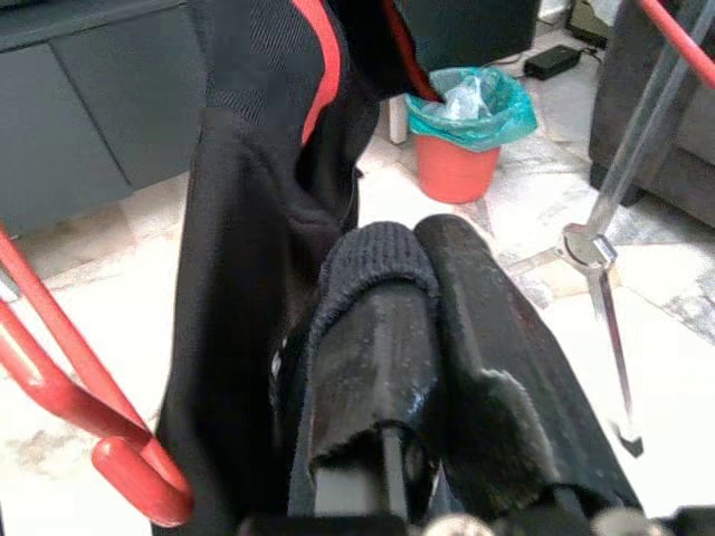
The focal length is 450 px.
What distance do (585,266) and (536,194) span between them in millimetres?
620

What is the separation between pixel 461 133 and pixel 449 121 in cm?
3.5

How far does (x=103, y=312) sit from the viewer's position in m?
0.96

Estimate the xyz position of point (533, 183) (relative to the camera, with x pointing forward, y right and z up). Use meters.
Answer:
(1.182, 0.460, 0.208)

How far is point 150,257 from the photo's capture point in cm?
106.9

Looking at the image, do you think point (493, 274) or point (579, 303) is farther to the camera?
point (579, 303)

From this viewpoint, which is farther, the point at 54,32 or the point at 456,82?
the point at 456,82

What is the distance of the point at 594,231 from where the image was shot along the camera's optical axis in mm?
568

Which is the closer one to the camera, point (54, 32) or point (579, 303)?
point (54, 32)

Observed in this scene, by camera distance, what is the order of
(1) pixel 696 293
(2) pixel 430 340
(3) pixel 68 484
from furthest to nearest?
(1) pixel 696 293 → (3) pixel 68 484 → (2) pixel 430 340

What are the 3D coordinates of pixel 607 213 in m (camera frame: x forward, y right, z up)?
(0.550, 0.304, 0.060)

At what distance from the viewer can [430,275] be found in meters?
0.07

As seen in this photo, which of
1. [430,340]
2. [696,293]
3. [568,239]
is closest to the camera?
[430,340]

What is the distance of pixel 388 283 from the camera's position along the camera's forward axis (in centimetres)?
6.4

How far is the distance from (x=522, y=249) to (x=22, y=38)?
0.98 metres

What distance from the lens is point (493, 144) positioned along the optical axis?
91.5 cm

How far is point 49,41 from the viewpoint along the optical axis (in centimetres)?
69.9

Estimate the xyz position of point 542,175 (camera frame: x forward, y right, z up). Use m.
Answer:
(1.204, 0.493, 0.233)

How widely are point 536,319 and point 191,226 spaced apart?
0.08 meters

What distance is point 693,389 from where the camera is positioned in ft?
2.55

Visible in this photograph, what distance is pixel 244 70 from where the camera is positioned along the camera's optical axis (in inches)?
4.85

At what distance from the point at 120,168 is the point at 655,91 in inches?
34.44

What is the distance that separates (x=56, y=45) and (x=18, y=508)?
73.0 cm
